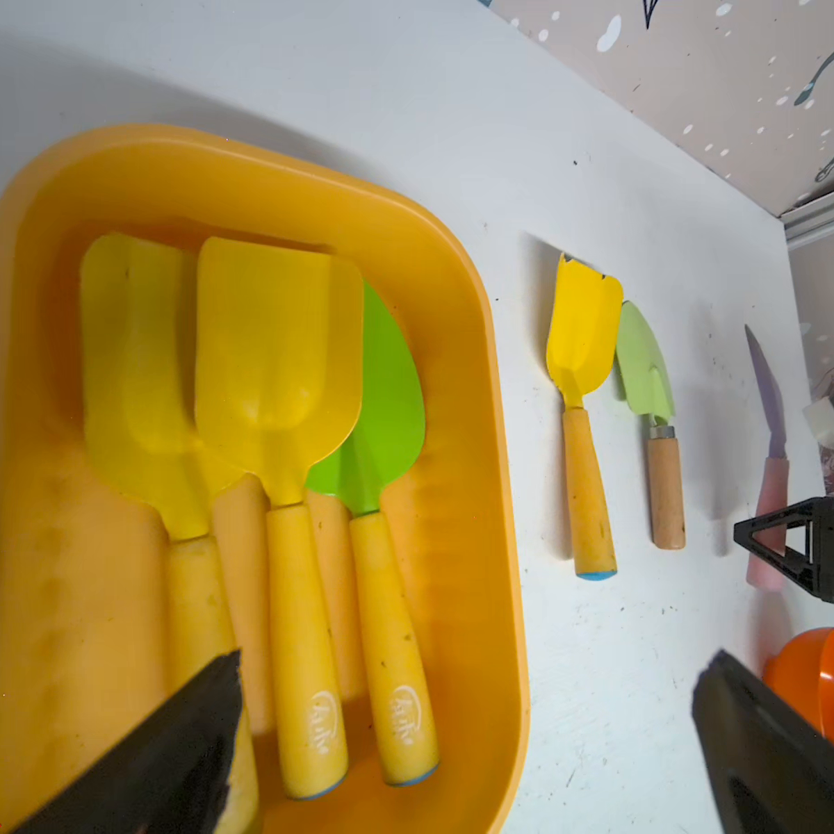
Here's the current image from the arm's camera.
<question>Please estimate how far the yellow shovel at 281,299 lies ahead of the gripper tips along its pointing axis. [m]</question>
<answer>0.129</answer>
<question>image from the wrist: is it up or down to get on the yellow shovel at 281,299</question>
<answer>up</answer>
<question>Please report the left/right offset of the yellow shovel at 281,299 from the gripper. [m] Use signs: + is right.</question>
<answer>-0.080</answer>
